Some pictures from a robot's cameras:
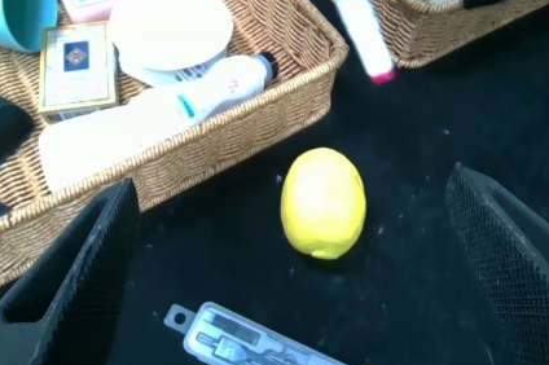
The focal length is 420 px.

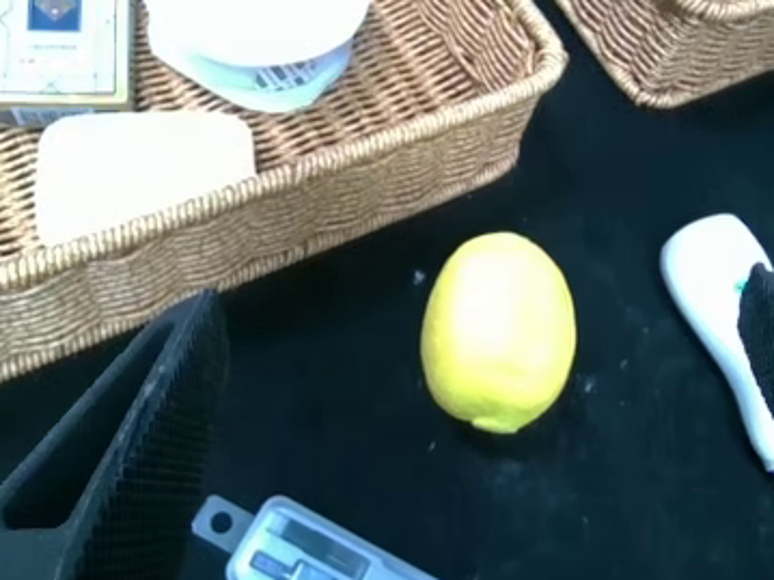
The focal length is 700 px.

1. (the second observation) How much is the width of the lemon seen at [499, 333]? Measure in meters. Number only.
0.060
